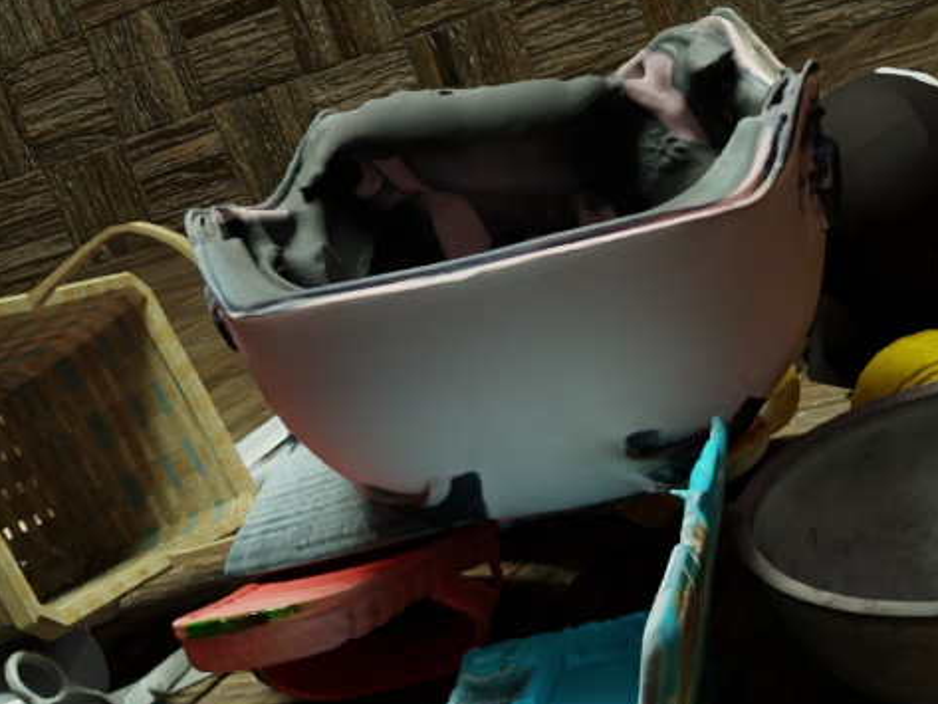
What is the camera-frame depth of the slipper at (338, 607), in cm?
74.5
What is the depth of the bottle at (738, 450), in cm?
84.5
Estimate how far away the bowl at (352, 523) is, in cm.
77.9
